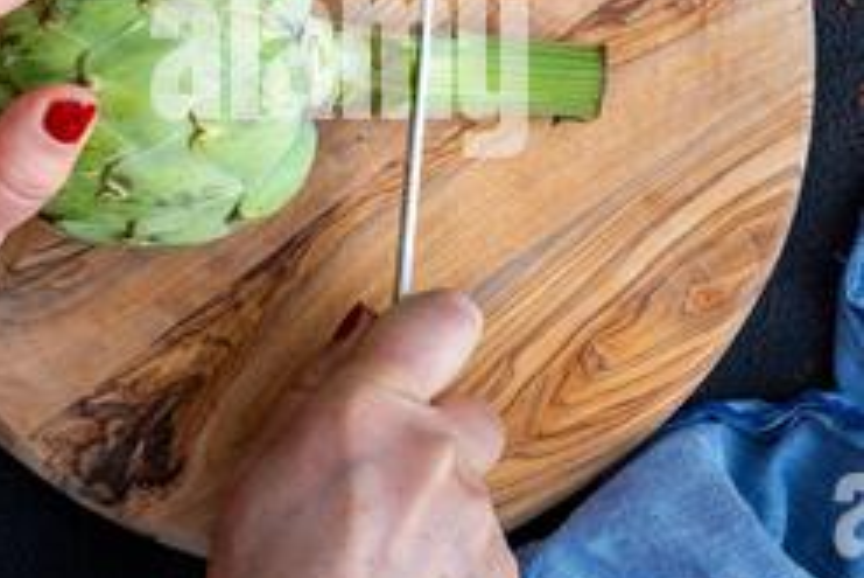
**Question:** What is the depth value of the artichoke at (211,71)? (in cm) Round it.
**Answer:** About 86 centimeters

**Question:** How far is the round wooden cutting board at (508,232) from where the picture was taken? (in cm) Round it.
**Answer:** About 96 centimeters

**Question:** How far does the camera sit from the knife at (418,103)? (in cm) Round it.
**Answer:** About 93 centimeters

**Question:** Can you tell how far the artichoke stem at (487,78) is from the camera? (in cm) Round it.
**Answer:** About 94 centimeters

**Question:** I want to know how far the surface at (5,12) is from the camera. (in cm) Round it.
**Answer:** About 86 centimeters

**Question:** Compute the norm of the vector from the knife at (418,103) to the artichoke at (211,71). (in cm) Round it.
**Answer:** About 9 centimeters

**Question:** Tell me if the surface at (323,422) is nearer to the camera than 40 centimeters. Yes or no?
**Answer:** No

